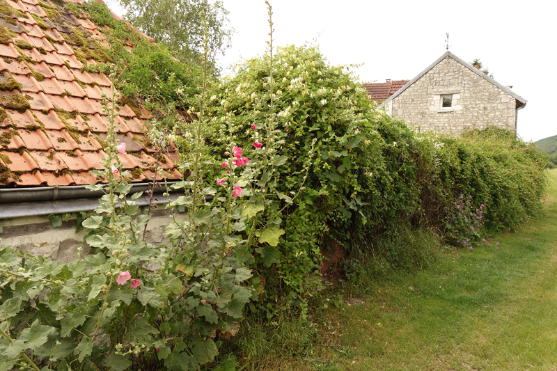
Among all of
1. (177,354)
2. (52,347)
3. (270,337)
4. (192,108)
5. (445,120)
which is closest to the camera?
(52,347)

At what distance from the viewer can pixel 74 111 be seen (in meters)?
3.16

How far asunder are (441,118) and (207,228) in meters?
17.7

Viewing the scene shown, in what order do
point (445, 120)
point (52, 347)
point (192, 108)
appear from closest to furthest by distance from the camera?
point (52, 347), point (192, 108), point (445, 120)

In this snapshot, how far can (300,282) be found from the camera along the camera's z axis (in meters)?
2.87

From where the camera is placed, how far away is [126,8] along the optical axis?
1675cm

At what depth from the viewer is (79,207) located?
2.40 meters

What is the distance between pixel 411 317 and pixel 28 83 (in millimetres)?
4794

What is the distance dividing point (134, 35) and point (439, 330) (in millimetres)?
5794

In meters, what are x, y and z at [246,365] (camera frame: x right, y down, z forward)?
(-0.25, 1.44, 2.54)

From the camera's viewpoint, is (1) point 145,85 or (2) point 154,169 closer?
(2) point 154,169

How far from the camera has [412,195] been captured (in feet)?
18.4

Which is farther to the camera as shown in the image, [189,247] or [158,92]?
[158,92]

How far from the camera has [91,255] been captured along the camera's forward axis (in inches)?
73.6

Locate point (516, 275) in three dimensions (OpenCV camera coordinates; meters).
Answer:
(3.90, 1.47, 5.20)

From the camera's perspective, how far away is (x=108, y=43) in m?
4.57

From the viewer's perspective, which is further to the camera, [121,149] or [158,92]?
[158,92]

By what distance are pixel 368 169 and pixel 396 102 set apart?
1573 centimetres

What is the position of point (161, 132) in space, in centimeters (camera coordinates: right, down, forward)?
(-111, -50, 301)

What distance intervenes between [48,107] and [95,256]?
1953 mm

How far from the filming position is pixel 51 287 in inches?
67.3

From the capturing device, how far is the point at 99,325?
1.71 metres

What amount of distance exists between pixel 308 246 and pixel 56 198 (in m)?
2.08
